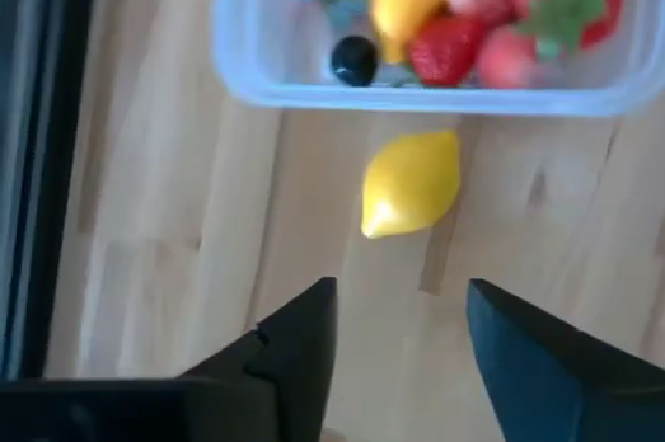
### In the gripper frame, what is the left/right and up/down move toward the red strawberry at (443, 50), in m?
right by 0.025 meters and up by 0.066 meters

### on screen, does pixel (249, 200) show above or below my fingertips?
above

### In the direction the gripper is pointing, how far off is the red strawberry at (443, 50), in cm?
10.9 centimeters

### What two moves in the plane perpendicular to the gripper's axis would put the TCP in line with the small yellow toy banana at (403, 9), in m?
right by 0.007 meters and up by 0.084 meters

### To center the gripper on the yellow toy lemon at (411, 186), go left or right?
right

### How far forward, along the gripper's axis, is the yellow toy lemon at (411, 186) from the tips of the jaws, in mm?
95 millimeters

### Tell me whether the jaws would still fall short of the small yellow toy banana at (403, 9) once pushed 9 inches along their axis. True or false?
false

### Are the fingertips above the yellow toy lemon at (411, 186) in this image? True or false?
false

